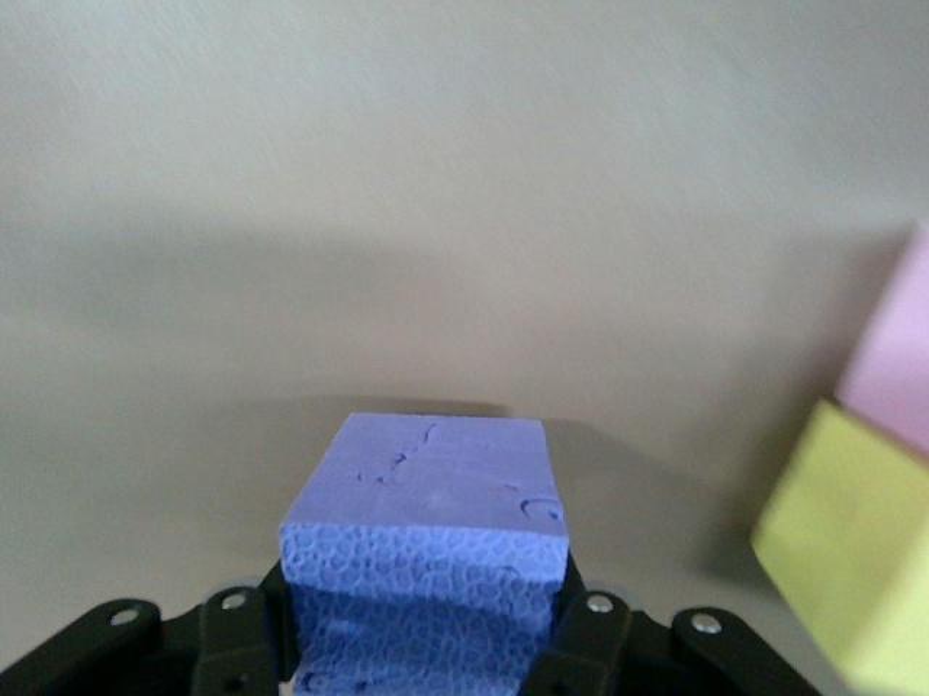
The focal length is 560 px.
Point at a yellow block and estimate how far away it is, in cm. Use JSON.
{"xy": [839, 543], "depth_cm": 16.3}
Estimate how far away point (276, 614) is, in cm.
11.9
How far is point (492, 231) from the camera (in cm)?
17.7
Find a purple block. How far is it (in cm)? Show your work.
Position in the image: (424, 535)
Opposite edges: (282, 554), (566, 554)
Span in pixels = 566 - 282 = 284 px
Physical span ≈ 5.9 cm
Distance = focal length × physical span / span in pixels = 560 × 5.9 / 284 = 11.6 cm
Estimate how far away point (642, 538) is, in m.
0.203
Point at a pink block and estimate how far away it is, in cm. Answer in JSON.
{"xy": [886, 383], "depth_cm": 18.3}
